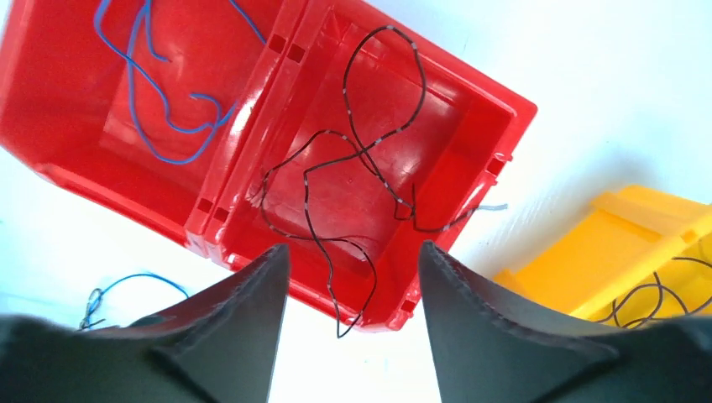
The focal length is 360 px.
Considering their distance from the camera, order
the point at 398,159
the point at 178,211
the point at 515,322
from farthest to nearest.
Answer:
the point at 398,159, the point at 178,211, the point at 515,322

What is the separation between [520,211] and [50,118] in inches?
12.02

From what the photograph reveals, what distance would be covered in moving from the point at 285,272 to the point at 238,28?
172 mm

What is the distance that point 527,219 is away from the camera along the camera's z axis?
0.267m

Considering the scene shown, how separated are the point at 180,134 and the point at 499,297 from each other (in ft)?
0.777

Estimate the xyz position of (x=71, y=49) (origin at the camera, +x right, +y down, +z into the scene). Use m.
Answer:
(-0.151, -0.081, 0.193)

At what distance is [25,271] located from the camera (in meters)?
0.282

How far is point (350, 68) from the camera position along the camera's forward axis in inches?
9.43

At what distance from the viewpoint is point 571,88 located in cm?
24.3

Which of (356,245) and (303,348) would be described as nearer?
(356,245)

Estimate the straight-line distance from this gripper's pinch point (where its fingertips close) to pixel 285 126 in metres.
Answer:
0.094

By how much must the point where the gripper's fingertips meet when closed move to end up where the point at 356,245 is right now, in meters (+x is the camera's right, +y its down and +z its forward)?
(0.003, 0.016, 0.123)

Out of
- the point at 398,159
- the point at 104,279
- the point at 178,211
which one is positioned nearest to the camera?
the point at 178,211

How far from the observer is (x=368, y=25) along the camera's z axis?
16.4 centimetres

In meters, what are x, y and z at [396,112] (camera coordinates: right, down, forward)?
(0.029, -0.060, 0.247)

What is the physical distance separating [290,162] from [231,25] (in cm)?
9.5

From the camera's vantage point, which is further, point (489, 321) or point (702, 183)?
point (702, 183)

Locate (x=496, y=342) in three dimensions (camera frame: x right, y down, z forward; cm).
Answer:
(2.8, 2.8, 7.1)

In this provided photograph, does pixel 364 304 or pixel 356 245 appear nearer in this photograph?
pixel 364 304

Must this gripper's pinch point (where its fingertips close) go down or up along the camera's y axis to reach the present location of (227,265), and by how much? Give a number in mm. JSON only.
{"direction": "down", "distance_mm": 22}

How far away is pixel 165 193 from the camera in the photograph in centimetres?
24.4

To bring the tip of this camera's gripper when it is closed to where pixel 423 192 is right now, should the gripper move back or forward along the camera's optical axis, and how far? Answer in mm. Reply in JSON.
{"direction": "forward", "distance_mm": 105}

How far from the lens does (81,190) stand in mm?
218

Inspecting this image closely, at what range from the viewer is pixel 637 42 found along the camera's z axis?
0.236 meters

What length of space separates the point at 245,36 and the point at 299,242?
0.477 feet

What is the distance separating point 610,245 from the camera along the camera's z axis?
0.735 ft

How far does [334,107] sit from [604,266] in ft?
0.642
